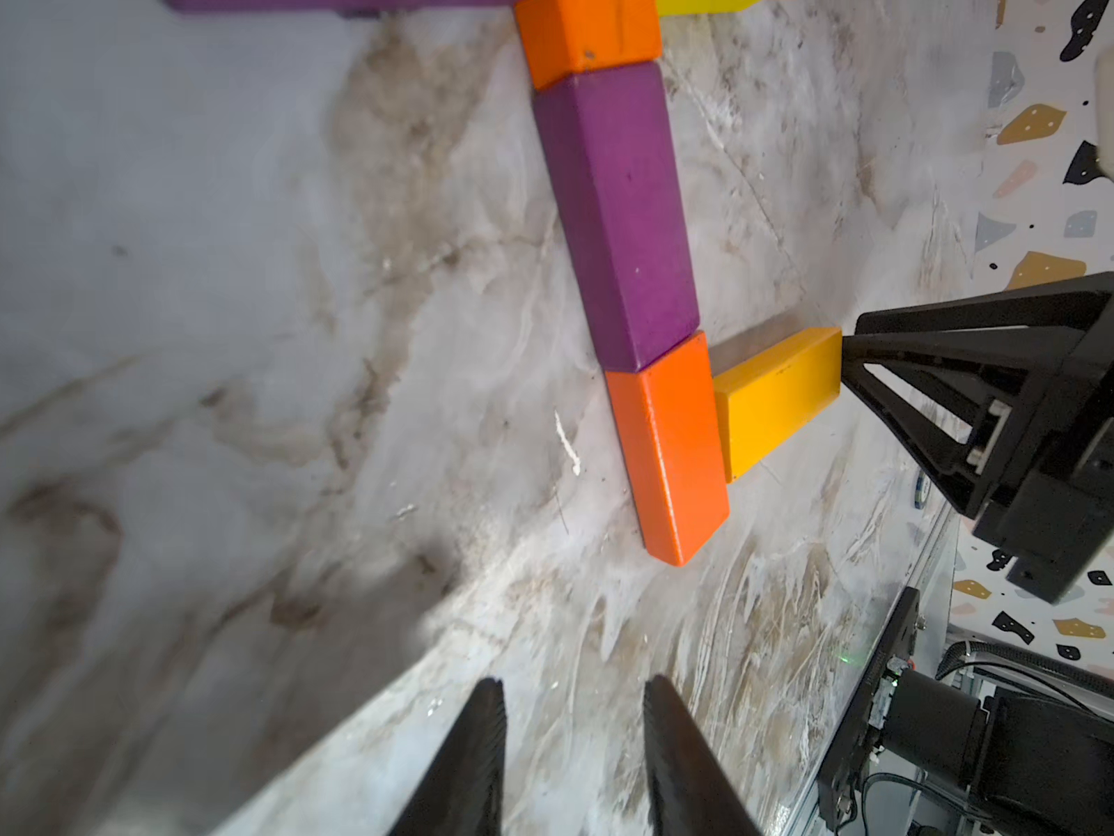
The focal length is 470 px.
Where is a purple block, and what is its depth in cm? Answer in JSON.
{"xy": [601, 114], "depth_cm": 9.6}
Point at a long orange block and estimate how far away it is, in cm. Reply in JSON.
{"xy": [662, 398], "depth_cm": 12.2}
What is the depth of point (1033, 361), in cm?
13.7
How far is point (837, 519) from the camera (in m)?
0.273
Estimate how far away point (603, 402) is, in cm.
12.9
